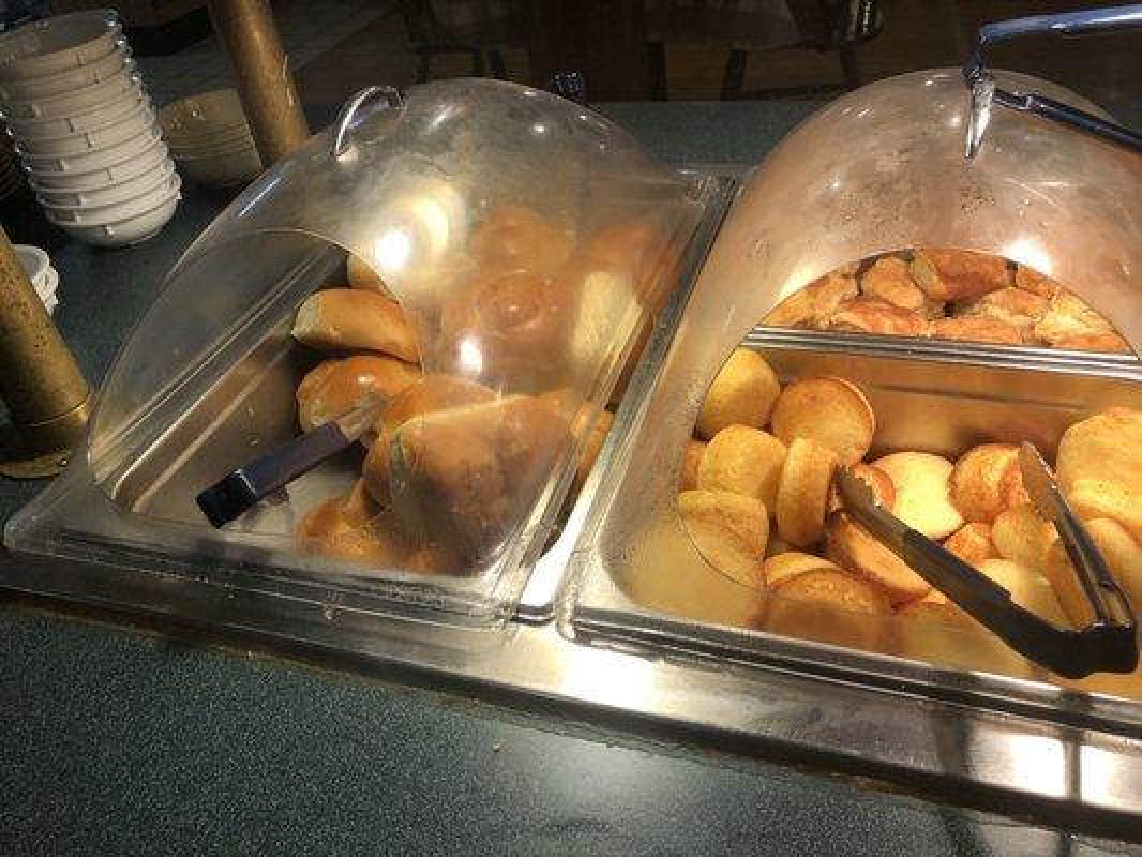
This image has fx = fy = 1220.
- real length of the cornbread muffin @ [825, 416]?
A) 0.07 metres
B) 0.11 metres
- A)
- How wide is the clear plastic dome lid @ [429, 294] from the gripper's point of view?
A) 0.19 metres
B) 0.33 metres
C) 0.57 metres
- B)
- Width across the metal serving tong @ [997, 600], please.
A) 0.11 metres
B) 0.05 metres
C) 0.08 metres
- C)
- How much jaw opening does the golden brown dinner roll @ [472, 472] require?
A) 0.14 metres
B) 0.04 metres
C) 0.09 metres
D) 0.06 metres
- C)
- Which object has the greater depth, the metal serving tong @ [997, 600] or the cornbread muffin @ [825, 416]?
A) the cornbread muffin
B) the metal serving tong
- A)
